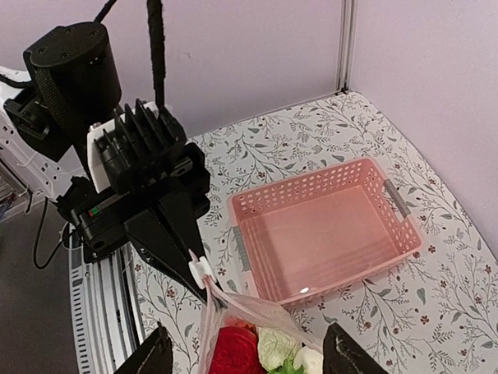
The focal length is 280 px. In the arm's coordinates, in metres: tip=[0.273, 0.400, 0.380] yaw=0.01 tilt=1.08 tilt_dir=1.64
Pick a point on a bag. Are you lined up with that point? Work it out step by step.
Bag: at (217, 316)
Where the gripper would land, going straight down: (274, 366)
Offset right in the picture: about -0.027 m
Offset up in the picture: about 0.024 m
Picture right, in the arm's axes = (cos(yaw), sin(yaw)) = (cos(0.01), sin(0.01)) = (1.000, 0.010)
Picture up, in the arm's axes = (-sin(yaw), cos(yaw)) = (-0.010, 1.000)
Move = offset right * picture right + offset up * picture up = -0.027 * (1.000, 0.010) + 0.024 * (-0.010, 1.000) = (-0.027, 0.024) m
Goal = tip + move = (0.273, 0.400) + (-0.027, 0.024) = (0.246, 0.424) m
Distance to move = sqrt((-0.027)^2 + 0.024^2) = 0.036 m
Lined up (within 0.02 m)? 0.036 >= 0.02, so no
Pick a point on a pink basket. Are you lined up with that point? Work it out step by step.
Pink basket: at (320, 230)
Where the gripper would land, going straight down: (274, 366)
Offset right in the picture: about 0.103 m
Offset up in the picture: about 0.240 m
Picture right, in the arm's axes = (cos(yaw), sin(yaw)) = (cos(0.01), sin(0.01)) = (1.000, 0.010)
Picture up, in the arm's axes = (-sin(yaw), cos(yaw)) = (-0.010, 1.000)
Move = offset right * picture right + offset up * picture up = 0.103 * (1.000, 0.010) + 0.240 * (-0.010, 1.000) = (0.101, 0.241) m
Goal = tip + move = (0.273, 0.400) + (0.101, 0.241) = (0.374, 0.641) m
Distance to move = sqrt(0.101^2 + 0.241^2) = 0.261 m
Lined up (within 0.02 m)? 0.261 >= 0.02, so no
